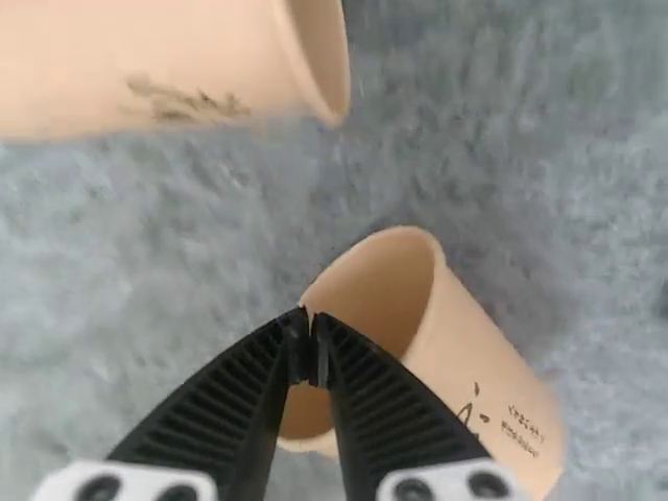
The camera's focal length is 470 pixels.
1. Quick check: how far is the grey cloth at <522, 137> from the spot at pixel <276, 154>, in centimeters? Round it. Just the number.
8
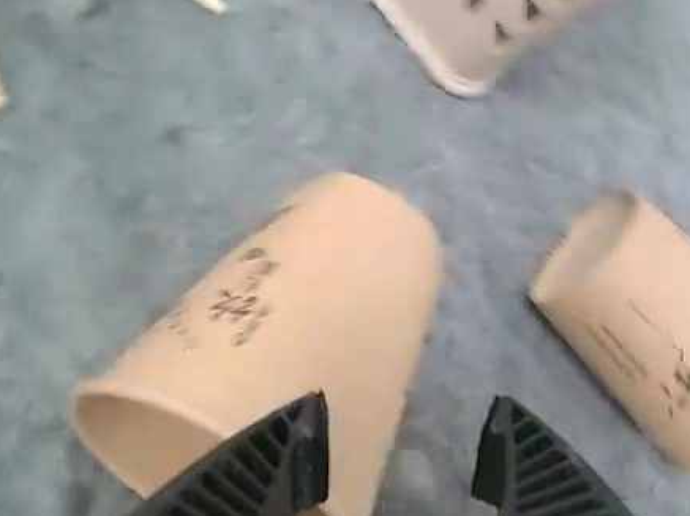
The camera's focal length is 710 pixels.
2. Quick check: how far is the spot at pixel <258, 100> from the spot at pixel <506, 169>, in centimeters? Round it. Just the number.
10
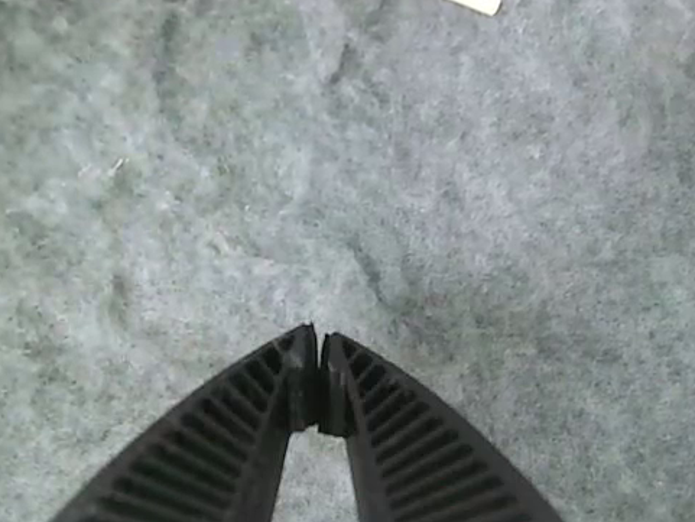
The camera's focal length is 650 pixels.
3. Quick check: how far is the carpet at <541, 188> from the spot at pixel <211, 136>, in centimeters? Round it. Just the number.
8
